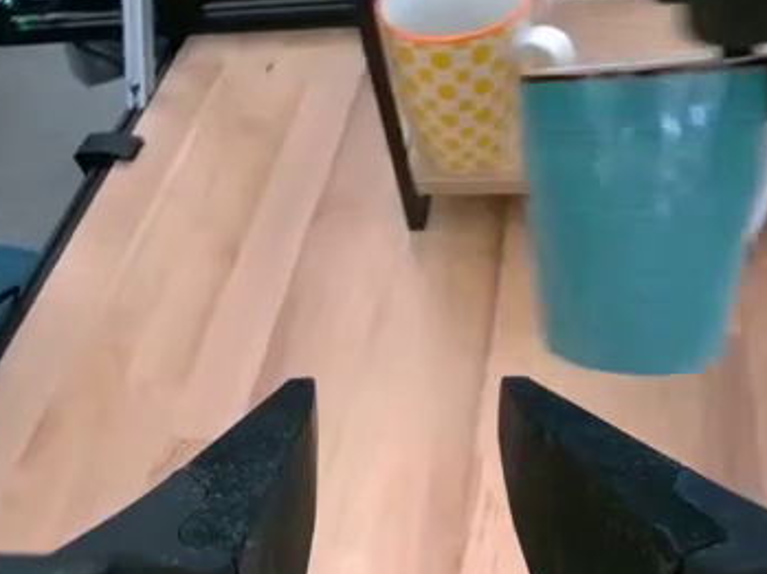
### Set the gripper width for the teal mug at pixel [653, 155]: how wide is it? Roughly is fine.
Approx. 9 cm

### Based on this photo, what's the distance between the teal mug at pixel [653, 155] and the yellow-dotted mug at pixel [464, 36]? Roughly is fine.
Approx. 14 cm

